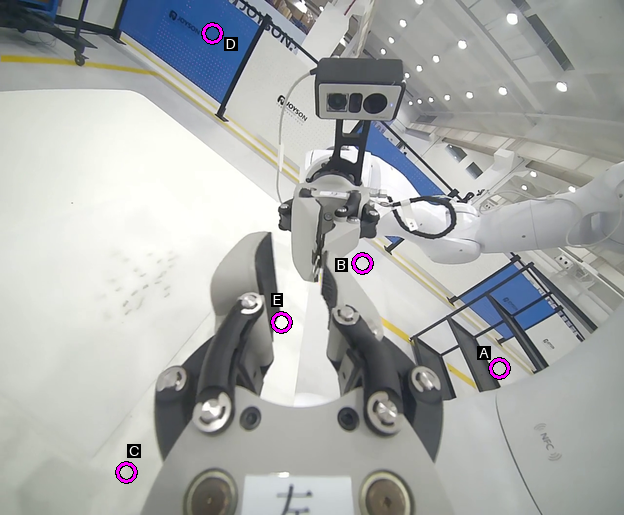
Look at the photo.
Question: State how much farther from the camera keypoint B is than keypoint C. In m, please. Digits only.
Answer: 2.60

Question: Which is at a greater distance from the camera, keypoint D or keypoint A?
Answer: keypoint A

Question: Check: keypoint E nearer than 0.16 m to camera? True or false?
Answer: False.

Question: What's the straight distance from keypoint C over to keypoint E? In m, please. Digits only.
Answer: 0.25

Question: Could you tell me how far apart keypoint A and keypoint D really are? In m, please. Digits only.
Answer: 5.82

